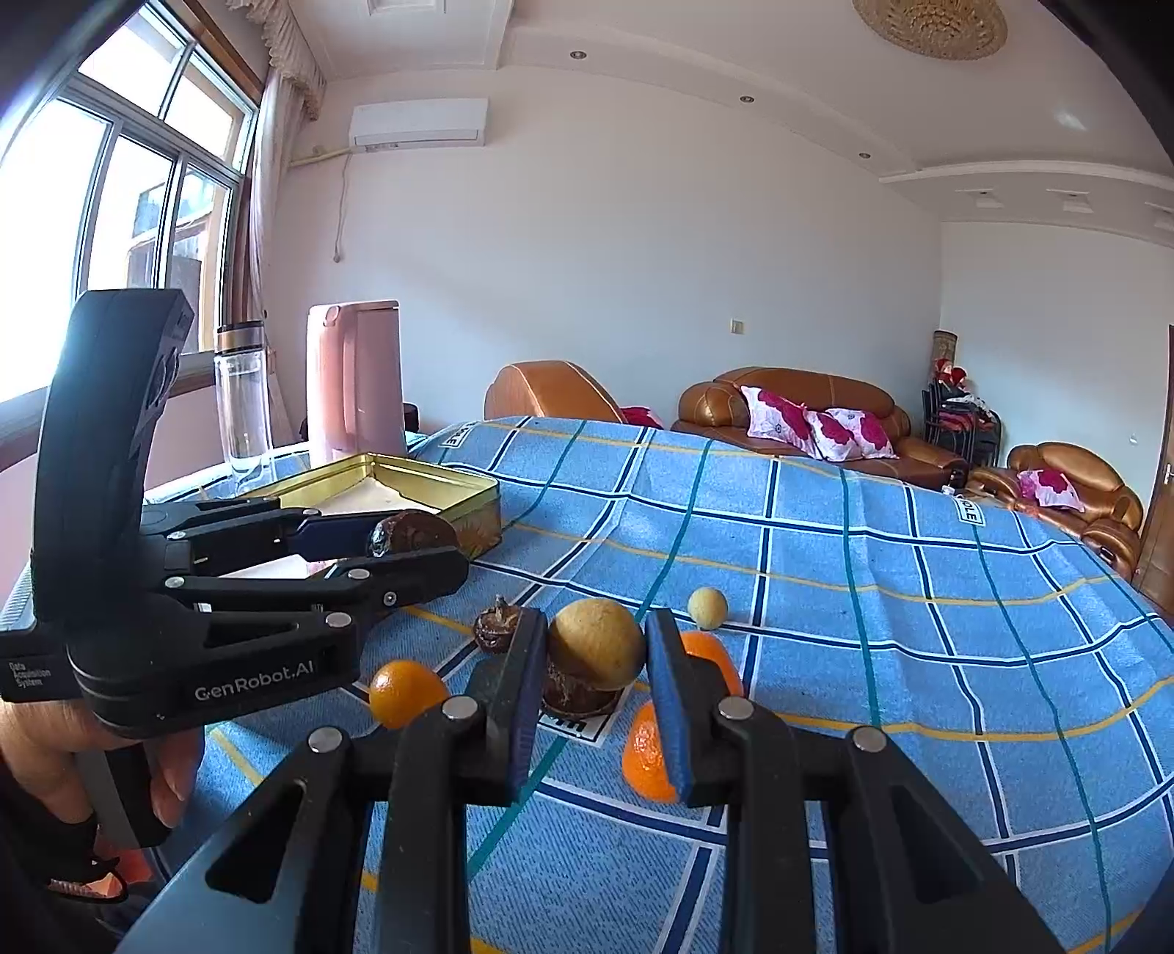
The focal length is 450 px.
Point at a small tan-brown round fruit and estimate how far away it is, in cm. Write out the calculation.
Location: (596, 641)
Endpoints: (579, 678), (618, 603)
Apparent size = √((618 - 579)² + (678 - 603)²) = 85 px
Actual size ≈ 2.2 cm
Depth = focal length · actual size / apparent size = 450 · 2.2 / 85 = 11.6 cm
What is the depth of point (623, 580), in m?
0.334
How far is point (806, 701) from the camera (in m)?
0.210
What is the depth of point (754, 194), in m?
2.414
